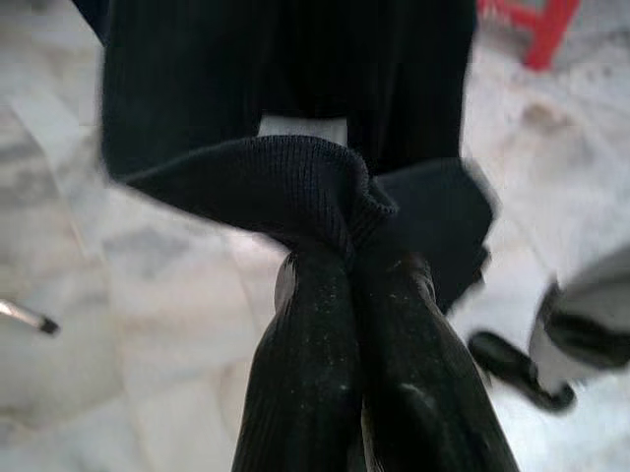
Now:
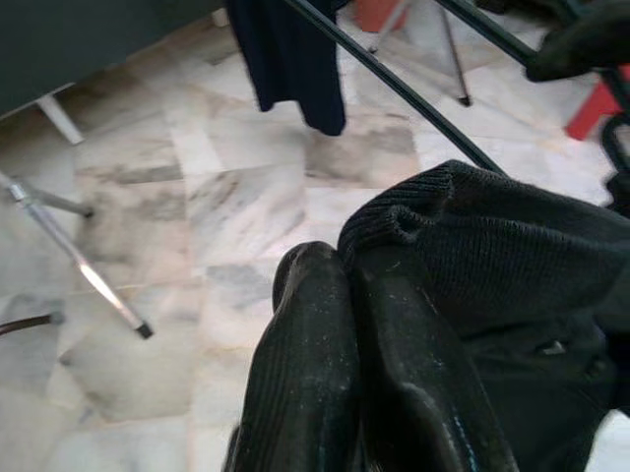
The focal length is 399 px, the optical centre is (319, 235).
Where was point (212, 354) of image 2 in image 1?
[132, 328]
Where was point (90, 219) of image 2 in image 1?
out of view
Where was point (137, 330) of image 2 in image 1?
[38, 329]
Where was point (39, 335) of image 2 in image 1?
out of view
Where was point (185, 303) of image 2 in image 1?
[87, 285]
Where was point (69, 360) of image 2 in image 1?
out of view
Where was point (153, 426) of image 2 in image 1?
[88, 416]
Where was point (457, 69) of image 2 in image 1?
out of view
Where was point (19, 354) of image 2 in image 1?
out of view
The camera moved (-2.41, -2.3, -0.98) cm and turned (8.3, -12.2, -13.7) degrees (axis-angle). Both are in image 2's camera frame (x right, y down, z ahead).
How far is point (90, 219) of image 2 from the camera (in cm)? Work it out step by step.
In image 1: out of view, so can't triangulate
Depth ≈ 109.2 cm
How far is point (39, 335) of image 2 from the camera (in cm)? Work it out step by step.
In image 1: out of view, so can't triangulate
Depth ≈ 90.7 cm
